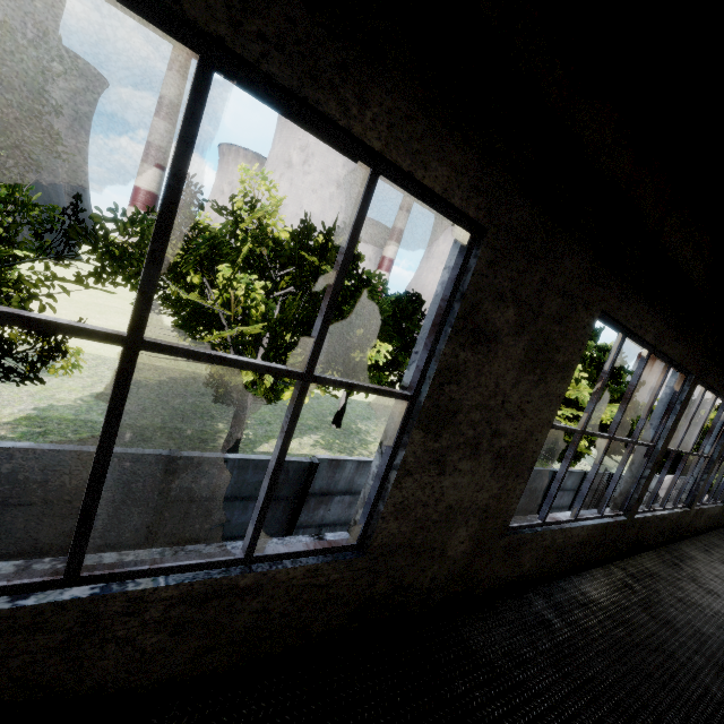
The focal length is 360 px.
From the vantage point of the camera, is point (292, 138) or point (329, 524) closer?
point (329, 524)

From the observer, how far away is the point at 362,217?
6.87 ft

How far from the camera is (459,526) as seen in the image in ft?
11.4

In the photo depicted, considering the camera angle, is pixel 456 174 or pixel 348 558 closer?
pixel 456 174

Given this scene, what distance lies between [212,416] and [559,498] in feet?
54.4

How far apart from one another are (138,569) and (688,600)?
8.38 metres

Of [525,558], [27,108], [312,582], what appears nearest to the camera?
[312,582]

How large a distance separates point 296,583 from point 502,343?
94.9 inches

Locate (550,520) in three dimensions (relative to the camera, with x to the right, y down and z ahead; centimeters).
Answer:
(247, 208, 474)

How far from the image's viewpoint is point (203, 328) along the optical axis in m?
12.3

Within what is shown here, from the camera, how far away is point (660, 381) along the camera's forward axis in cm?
543

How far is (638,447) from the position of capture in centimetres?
627

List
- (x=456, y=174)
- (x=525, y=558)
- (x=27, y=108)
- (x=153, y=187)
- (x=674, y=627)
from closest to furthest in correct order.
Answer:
(x=456, y=174) → (x=525, y=558) → (x=674, y=627) → (x=27, y=108) → (x=153, y=187)

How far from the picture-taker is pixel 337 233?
509 inches

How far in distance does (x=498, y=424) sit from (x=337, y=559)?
5.89 ft

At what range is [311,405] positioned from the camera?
25469 millimetres

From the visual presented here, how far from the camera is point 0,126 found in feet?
25.0

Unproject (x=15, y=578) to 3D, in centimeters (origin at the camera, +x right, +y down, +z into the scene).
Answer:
(-166, 104, 173)

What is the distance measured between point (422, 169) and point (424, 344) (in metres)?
1.17

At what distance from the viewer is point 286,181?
6856 centimetres

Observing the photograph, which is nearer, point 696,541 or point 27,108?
point 27,108

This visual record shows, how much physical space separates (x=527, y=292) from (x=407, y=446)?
63.0 inches

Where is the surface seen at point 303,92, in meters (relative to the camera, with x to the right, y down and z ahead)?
(-0.27, -1.25, 1.68)
